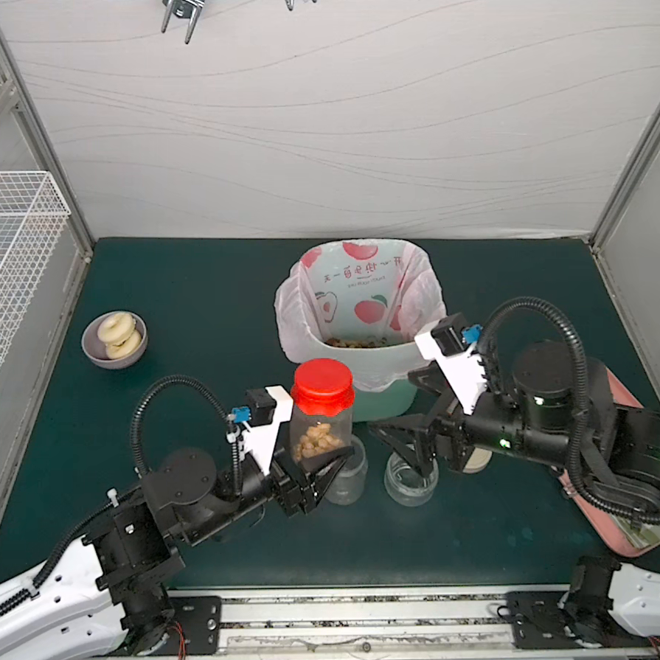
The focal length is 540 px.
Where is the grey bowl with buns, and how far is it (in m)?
(115, 340), 0.985 m
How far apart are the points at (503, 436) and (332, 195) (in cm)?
77.6
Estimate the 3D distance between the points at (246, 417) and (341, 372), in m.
0.119
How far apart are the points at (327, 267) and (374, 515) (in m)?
0.413
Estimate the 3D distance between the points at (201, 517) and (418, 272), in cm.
48.7
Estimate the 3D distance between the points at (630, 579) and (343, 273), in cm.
56.5
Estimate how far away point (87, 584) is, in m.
0.513
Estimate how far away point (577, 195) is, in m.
1.186
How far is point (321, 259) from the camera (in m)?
0.873
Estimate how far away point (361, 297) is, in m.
0.937
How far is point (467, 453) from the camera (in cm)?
56.0
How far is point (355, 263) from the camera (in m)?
0.897
